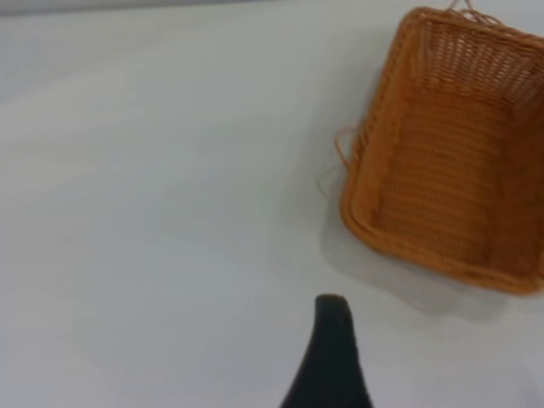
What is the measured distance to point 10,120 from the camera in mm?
614

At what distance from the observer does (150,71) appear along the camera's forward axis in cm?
64.8

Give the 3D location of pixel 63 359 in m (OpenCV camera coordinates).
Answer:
(-0.202, 0.141, 0.495)

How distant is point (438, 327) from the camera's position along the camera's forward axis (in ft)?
1.649

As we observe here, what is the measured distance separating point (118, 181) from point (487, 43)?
1.417 ft

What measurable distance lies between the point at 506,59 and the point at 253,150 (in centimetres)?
29.7

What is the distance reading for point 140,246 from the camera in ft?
1.792

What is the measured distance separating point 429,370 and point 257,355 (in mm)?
159

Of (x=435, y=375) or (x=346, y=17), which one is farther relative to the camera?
(x=346, y=17)

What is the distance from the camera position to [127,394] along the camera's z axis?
480 millimetres

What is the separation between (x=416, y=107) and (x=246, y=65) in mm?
215

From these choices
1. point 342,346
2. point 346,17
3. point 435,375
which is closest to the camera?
point 342,346

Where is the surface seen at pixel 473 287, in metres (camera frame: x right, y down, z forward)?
(0.195, 0.078, 0.524)

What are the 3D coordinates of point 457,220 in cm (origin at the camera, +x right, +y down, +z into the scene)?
(19.1, 1.1, 55.6)

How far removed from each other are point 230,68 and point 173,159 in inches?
5.76

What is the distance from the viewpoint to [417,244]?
0.542 meters

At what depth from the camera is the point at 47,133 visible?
0.607 metres

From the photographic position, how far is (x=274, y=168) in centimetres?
59.0

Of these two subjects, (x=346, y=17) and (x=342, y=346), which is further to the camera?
(x=346, y=17)

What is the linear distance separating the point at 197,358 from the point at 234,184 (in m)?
0.191

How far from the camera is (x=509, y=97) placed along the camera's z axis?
0.616 meters

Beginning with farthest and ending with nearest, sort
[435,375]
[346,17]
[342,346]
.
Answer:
[346,17] → [435,375] → [342,346]

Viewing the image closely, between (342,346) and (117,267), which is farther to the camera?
(117,267)
